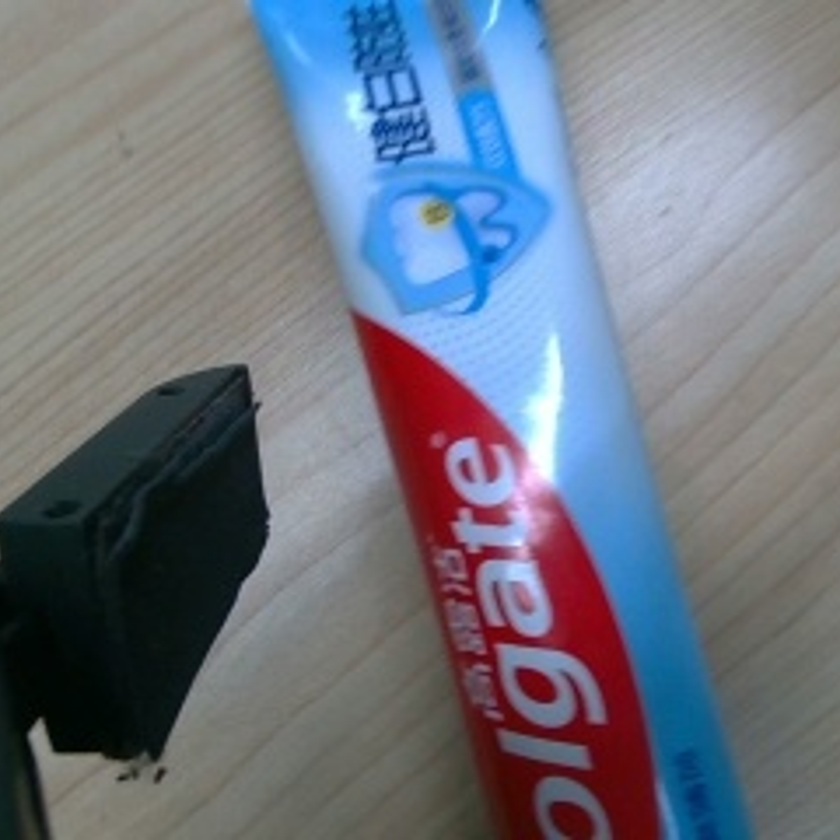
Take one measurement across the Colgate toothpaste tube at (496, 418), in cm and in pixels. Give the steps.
Actual span ≈ 3.9 cm
Endpoints: (394, 445), (628, 385)
Span in the image = sqrt((628 - 394)^2 + (445 - 385)^2) = 242 px
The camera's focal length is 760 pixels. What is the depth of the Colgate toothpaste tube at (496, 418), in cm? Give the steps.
Distance from the camera = focal length * actual span / span in the image = 760 * 3.9 / 242 = 12.2 cm
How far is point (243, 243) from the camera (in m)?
0.151
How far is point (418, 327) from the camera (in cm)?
12.0
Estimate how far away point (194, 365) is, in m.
0.148
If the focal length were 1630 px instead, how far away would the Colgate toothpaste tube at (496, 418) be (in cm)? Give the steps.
Distance from the camera = focal length * actual span / span in the image = 1630 * 3.9 / 242 = 26.3 cm
